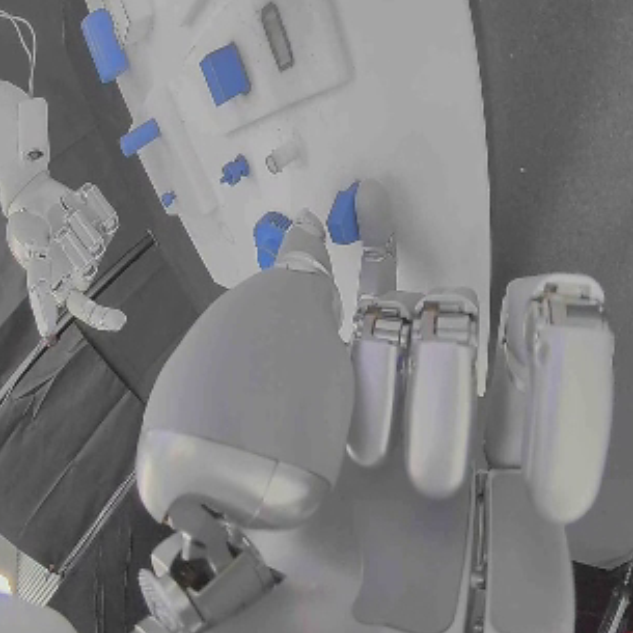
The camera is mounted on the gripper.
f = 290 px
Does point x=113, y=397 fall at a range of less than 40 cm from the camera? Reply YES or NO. NO
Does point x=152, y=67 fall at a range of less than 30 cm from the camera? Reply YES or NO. YES
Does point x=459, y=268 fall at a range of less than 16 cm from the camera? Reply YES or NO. YES
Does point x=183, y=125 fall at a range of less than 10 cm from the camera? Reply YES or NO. NO
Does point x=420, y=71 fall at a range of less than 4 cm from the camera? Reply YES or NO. NO
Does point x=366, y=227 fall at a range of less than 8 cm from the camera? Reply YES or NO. NO
